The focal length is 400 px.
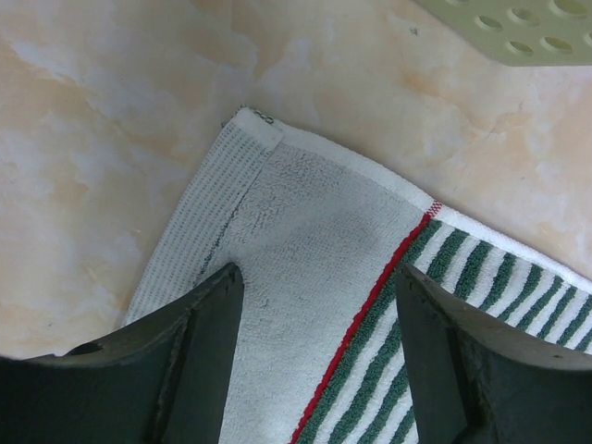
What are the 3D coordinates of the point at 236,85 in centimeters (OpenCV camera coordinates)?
(-2.0, -4.6, 13.6)

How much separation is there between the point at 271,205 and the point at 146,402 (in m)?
0.091

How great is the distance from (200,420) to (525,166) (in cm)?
16.1

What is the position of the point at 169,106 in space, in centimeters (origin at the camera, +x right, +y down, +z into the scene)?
(-4.2, -3.8, 13.4)

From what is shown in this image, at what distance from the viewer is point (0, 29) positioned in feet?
0.390

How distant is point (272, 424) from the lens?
0.590 feet

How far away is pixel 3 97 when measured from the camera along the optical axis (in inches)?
4.88

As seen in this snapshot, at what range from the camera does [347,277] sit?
6.52 inches

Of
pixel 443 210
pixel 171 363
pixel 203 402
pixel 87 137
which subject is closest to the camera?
pixel 171 363

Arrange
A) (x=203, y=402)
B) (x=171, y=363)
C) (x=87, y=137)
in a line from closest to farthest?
(x=171, y=363)
(x=203, y=402)
(x=87, y=137)

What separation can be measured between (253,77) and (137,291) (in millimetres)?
88

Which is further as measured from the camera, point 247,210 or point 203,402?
point 247,210

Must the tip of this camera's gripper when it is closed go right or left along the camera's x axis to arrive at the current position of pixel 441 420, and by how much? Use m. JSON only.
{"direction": "right", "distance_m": 0.026}

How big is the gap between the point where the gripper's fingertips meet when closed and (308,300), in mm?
22

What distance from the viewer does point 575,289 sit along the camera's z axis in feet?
0.646

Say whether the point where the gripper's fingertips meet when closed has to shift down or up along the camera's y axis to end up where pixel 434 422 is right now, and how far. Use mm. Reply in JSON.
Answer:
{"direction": "down", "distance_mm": 31}

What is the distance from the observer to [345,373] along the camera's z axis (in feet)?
0.590

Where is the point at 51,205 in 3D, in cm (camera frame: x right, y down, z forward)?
(-8.0, -0.5, 13.5)

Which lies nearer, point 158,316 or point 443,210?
point 158,316

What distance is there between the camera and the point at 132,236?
0.144 m

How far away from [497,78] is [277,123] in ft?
0.299

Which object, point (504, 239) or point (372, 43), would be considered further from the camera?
point (504, 239)

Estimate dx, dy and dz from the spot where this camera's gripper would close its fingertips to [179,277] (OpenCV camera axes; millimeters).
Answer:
(-52, 2, 2)

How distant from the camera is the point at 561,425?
5.1 cm

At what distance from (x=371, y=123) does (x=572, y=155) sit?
10.0cm

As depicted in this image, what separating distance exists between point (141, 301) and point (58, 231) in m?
0.037

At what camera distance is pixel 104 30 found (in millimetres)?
124
